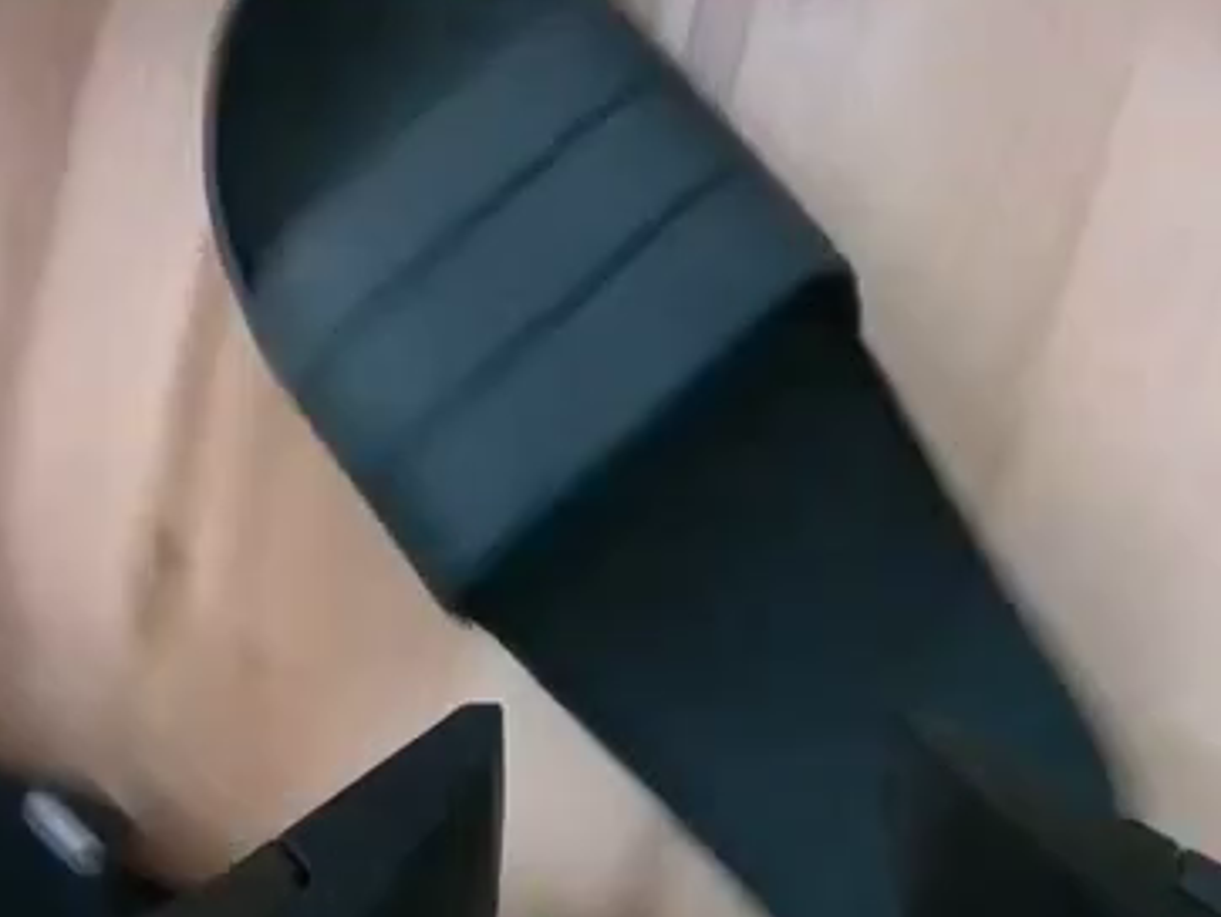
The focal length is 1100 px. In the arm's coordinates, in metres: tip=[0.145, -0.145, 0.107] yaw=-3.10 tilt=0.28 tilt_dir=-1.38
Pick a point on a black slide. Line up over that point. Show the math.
Black slide: at (544, 288)
Going straight down, the gripper lands at: (692, 634)
Error right in the image ≈ -0.026 m
Error up in the image ≈ 0.062 m
Image right, in the arm's axes = (cos(yaw), sin(yaw)) = (cos(-3.10), sin(-3.10)) = (-0.999, -0.042)
Image up, in the arm's axes = (-sin(yaw), cos(yaw)) = (0.042, -0.999)
Move = error right · image right + error up · image up = -0.026 · (-0.999, -0.042) + 0.062 · (0.042, -0.999) = (0.029, -0.061) m
Goal = tip + move = (0.145, -0.145) + (0.029, -0.061) = (0.174, -0.206) m
Distance to move = √(0.029² + (-0.061)²) = 0.068 m
Lined up to begin with (within 0.02 m)? 0.068 ≥ 0.02, so no
